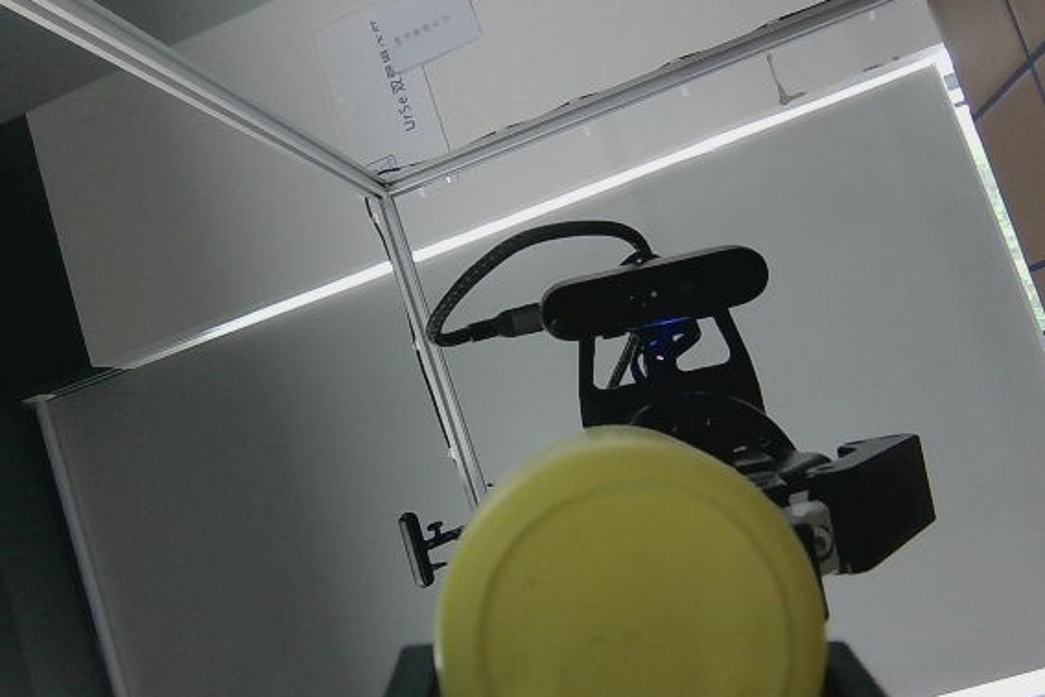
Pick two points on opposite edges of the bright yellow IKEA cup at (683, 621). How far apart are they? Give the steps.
Actual span ≈ 6.7 cm
Opposite edges: (439, 621), (822, 621)
Apparent span = 822 - 439 = 383 px
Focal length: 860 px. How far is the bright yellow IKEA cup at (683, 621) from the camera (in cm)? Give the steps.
Depth = focal length · actual span / apparent span = 860 · 6.7 / 383 = 15.0 cm
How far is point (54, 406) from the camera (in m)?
2.941
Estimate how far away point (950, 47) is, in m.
1.287
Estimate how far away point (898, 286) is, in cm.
230.7
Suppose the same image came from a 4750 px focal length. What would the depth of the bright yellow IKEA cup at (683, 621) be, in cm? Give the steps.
Depth = focal length · actual span / apparent span = 4750 · 6.7 / 383 = 83.1 cm
